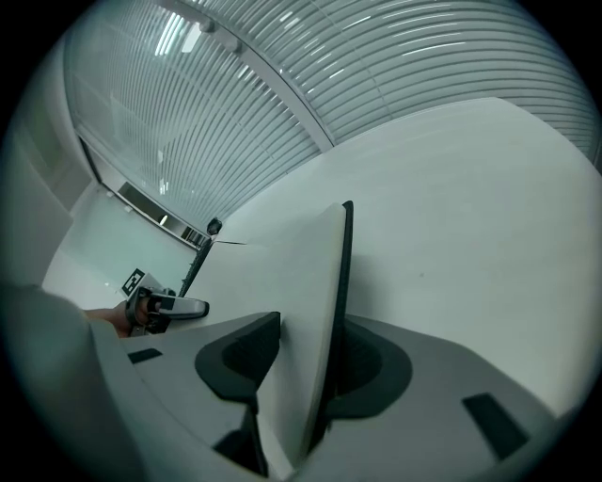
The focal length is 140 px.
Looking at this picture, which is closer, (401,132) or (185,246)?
(401,132)

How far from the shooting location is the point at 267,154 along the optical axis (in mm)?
400

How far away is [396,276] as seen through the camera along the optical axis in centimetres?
9.7

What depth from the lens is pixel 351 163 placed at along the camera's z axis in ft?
0.728

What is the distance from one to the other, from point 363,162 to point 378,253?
0.165m

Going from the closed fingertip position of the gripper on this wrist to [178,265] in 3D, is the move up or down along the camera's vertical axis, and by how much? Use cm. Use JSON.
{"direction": "down", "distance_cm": 27.7}

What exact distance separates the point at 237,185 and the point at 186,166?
0.279 metres

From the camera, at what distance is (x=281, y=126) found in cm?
32.1

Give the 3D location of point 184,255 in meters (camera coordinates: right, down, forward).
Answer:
(-1.604, 0.212, 1.624)

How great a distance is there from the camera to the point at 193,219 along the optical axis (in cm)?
86.1

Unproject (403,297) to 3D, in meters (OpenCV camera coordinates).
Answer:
(0.074, 0.042, 0.086)

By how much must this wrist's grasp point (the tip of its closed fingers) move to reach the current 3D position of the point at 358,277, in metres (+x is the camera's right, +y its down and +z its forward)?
(0.057, -0.020, 0.011)

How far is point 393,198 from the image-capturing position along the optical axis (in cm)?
13.4

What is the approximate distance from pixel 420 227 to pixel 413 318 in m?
0.075

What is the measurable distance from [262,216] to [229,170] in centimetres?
30.5

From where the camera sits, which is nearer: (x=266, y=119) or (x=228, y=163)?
(x=266, y=119)

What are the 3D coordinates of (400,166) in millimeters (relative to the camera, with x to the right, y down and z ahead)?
(127, -96, 150)

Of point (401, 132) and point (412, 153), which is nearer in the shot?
point (412, 153)

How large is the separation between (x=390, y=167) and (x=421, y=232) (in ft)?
0.363

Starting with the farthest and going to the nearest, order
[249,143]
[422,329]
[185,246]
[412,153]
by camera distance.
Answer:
[185,246] > [249,143] > [412,153] > [422,329]

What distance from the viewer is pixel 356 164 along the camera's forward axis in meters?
0.212

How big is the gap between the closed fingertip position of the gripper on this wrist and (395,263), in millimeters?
91

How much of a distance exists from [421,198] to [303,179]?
0.250 m

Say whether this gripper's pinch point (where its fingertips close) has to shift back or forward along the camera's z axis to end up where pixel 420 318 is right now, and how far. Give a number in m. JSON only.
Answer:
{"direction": "back", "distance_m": 0.035}

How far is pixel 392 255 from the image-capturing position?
108 millimetres

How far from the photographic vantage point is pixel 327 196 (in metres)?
0.214

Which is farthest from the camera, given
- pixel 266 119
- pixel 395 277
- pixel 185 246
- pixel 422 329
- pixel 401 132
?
pixel 185 246
